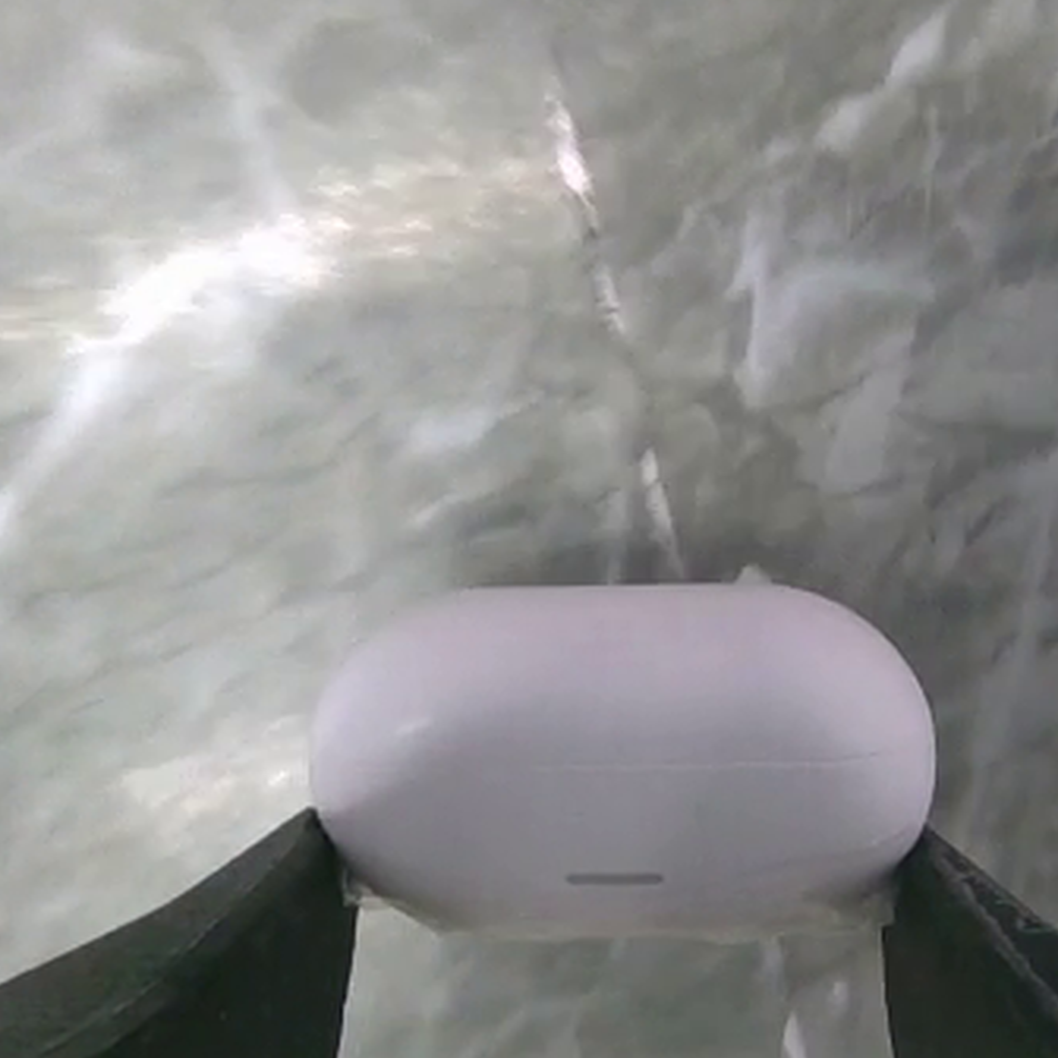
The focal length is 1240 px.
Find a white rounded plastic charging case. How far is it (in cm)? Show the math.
Pixel: (540, 757)
Endpoints: (313, 760), (933, 760)
Apparent size = 933 - 313 = 620 px
Real size ≈ 6.6 cm
Distance = focal length × real size / apparent size = 1240 × 6.6 / 620 = 13.2 cm
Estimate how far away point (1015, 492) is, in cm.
15.5
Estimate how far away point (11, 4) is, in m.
0.140
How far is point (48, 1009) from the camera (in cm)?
8.7
